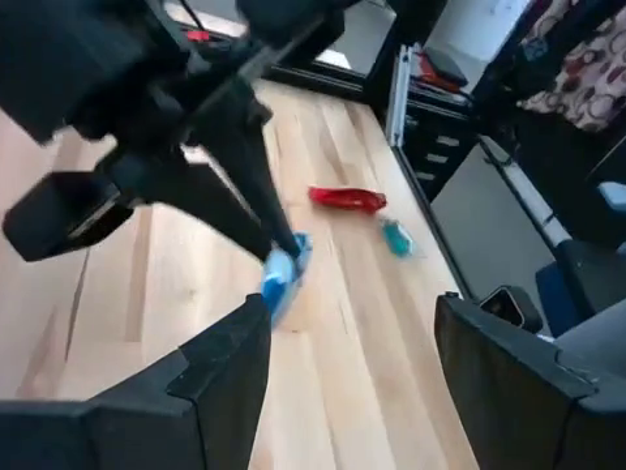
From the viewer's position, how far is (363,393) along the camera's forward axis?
33.3 cm

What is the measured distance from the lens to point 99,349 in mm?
285

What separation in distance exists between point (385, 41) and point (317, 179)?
0.930 ft

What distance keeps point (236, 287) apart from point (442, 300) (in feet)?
0.900

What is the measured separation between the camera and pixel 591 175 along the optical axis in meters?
2.304

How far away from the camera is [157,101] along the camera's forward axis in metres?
0.181

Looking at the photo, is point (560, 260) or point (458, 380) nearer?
point (458, 380)

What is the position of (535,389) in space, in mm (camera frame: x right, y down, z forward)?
(35, 24, 65)

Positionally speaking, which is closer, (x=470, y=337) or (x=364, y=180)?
(x=470, y=337)

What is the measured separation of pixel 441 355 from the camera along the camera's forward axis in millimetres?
102

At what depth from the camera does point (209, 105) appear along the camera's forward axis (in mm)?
184

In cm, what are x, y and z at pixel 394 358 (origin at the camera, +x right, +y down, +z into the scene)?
(7.1, 10.8, 36.7)

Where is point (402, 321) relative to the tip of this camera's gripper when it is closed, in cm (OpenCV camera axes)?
(7.3, 6.2, 28.9)

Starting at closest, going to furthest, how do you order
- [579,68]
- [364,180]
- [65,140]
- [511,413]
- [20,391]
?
1. [511,413]
2. [20,391]
3. [65,140]
4. [364,180]
5. [579,68]

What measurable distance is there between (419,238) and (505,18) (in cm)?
407.7

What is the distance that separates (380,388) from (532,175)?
9.004 ft

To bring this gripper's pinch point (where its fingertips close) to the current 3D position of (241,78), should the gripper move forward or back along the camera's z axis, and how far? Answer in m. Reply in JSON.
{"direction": "forward", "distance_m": 0.080}

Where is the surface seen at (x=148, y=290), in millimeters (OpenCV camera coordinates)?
(-128, 43, 328)

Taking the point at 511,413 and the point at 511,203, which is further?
the point at 511,203

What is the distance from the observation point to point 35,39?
0.432 ft

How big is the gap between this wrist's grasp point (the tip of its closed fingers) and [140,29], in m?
0.128

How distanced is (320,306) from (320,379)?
0.227ft

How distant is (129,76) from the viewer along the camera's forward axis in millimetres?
162

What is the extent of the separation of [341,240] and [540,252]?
2.208 meters

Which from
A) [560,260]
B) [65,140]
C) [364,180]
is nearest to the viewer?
[65,140]

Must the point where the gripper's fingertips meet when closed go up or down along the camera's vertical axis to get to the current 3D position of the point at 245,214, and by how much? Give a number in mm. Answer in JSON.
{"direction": "up", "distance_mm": 30}

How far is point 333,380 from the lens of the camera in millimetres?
331
